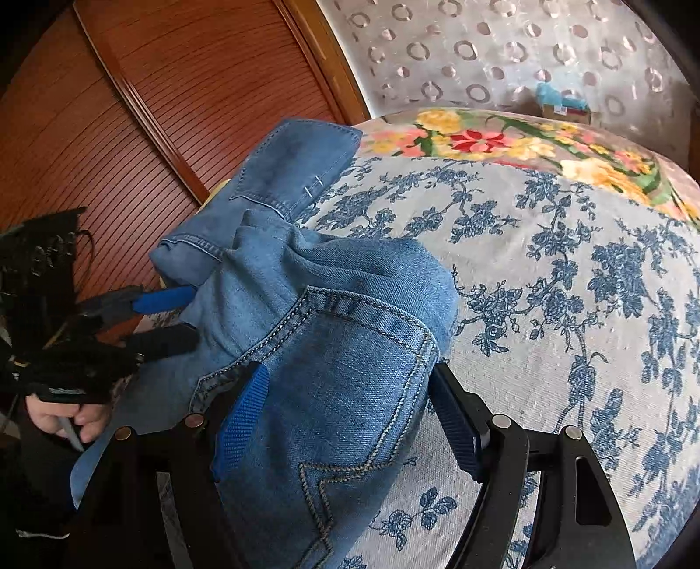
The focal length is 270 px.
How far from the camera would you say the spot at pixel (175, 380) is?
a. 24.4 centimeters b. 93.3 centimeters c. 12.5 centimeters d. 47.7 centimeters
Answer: c.
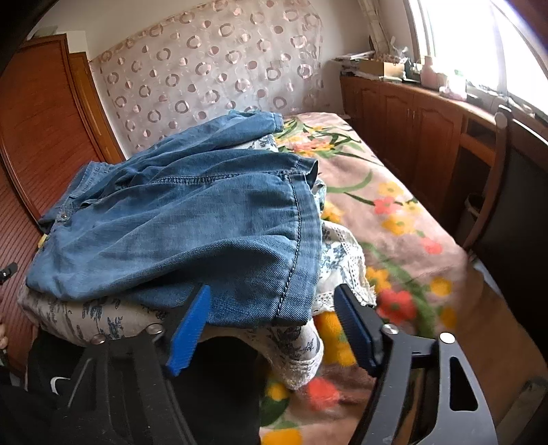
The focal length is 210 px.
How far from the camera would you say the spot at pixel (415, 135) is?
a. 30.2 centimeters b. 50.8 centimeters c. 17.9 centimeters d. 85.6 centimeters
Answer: d.
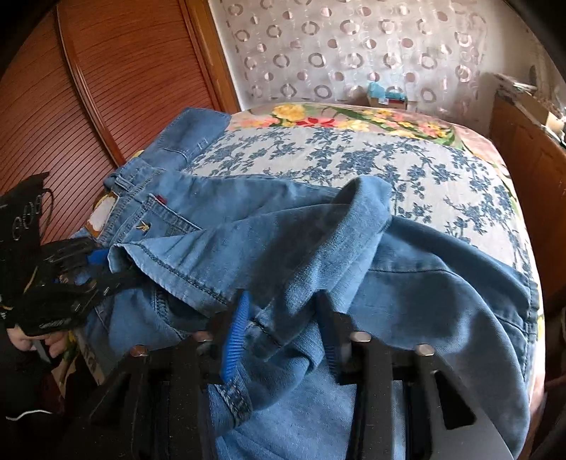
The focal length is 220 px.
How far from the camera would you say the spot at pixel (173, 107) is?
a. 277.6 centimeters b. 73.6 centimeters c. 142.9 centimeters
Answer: b.
